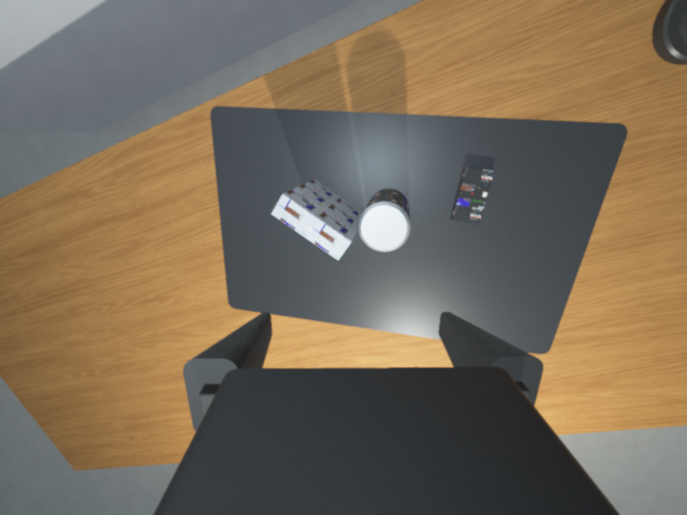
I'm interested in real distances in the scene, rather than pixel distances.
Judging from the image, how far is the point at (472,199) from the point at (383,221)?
6.6 in
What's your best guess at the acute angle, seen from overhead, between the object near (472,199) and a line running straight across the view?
83 degrees
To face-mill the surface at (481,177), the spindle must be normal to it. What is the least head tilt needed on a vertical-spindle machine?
0 degrees
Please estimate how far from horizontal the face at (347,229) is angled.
90 degrees
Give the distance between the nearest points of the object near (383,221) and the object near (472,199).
2.6 in
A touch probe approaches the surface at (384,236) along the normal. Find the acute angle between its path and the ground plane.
90 degrees
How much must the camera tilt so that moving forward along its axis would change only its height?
23 degrees
